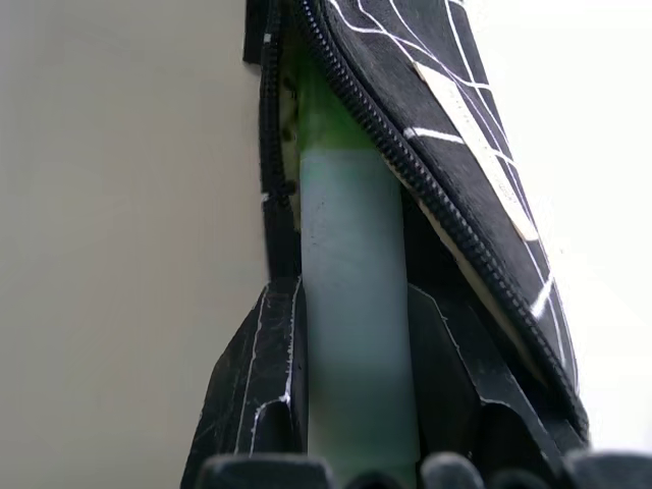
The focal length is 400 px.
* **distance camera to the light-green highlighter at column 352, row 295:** 0.085 meters.
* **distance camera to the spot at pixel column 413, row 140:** 0.070 meters.
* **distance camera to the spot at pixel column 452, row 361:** 0.065 meters.
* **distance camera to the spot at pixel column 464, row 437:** 0.063 meters.
